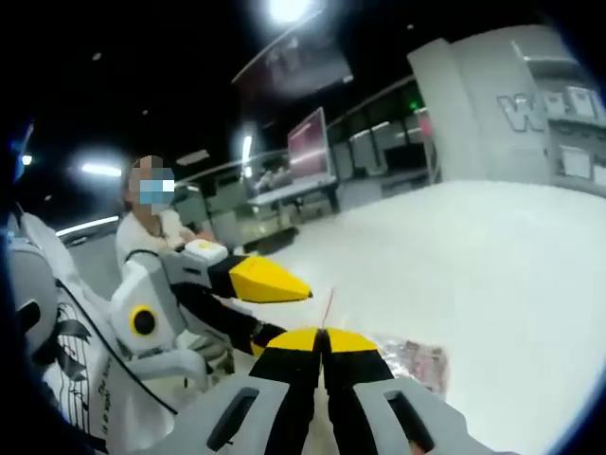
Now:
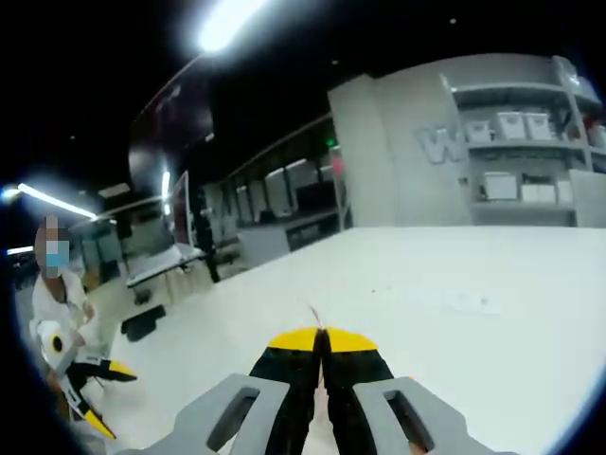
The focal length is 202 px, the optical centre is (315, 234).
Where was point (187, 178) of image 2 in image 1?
[322, 113]
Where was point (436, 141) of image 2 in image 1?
[516, 109]
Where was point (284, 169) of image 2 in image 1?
[370, 130]
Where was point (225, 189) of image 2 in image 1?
hidden
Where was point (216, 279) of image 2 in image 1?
[337, 212]
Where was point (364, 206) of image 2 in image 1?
[453, 168]
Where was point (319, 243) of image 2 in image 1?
[429, 187]
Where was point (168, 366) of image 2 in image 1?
[329, 262]
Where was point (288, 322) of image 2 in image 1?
[438, 226]
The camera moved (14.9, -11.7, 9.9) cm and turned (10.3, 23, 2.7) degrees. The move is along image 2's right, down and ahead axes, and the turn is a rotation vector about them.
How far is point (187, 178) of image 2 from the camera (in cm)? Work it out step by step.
Match in image 1: (322, 113)
Lens distortion: too large to triangulate
Depth by eye: about 49.5 cm
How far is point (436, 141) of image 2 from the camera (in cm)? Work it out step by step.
Match in image 1: (516, 109)
Lens distortion: too large to triangulate
Depth by eye: about 224.9 cm
